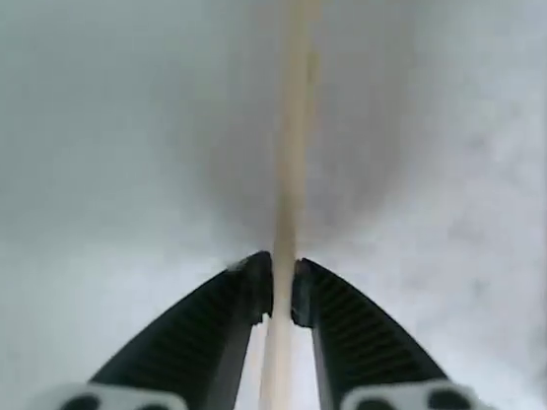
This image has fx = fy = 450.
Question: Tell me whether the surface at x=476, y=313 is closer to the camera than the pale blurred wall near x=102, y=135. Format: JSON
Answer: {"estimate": false}

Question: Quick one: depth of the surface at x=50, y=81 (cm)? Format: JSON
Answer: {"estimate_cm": 13.8}

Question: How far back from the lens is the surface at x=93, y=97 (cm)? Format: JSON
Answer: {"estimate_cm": 14.1}

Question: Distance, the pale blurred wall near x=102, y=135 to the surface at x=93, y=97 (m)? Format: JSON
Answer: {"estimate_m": 0.012}

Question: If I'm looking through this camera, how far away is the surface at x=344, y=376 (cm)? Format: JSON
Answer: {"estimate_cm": 8.6}

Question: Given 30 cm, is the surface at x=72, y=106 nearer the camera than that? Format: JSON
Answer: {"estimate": true}

